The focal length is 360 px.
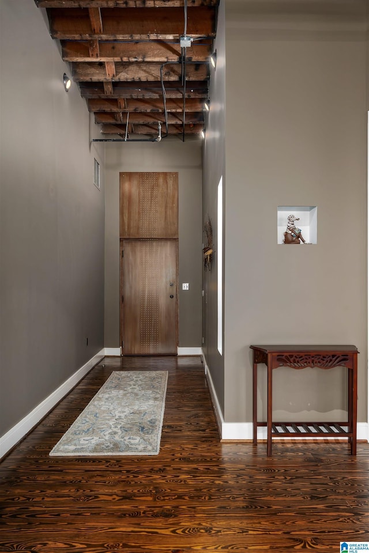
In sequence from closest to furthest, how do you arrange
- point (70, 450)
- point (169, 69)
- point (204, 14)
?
point (70, 450)
point (204, 14)
point (169, 69)

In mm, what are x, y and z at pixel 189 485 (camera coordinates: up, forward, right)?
(-1198, 2066, 31)

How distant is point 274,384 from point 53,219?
2.46 m

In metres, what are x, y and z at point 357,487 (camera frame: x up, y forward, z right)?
(-1.21, 2.06, 0.99)

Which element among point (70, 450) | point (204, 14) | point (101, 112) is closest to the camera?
point (70, 450)

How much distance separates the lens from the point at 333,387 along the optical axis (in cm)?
271

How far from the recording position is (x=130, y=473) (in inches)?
86.6

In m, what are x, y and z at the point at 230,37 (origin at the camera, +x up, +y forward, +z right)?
(1.77, 2.67, 0.34)

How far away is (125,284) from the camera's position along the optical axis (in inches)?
233

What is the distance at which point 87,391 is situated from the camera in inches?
153

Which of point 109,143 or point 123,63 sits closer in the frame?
point 123,63

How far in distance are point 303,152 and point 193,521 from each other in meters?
2.48

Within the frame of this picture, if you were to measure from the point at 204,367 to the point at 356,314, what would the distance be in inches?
104

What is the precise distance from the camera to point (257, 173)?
8.84 feet

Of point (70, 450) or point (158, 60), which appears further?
point (158, 60)

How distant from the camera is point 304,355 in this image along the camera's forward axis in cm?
244

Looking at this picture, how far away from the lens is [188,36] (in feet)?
10.6

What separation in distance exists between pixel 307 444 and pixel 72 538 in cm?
172

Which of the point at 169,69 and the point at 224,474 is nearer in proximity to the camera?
the point at 224,474

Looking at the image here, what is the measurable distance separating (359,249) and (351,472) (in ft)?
5.01

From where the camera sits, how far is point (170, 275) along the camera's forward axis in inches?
233

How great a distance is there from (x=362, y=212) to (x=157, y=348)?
13.2 feet

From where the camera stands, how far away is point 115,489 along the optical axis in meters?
2.03
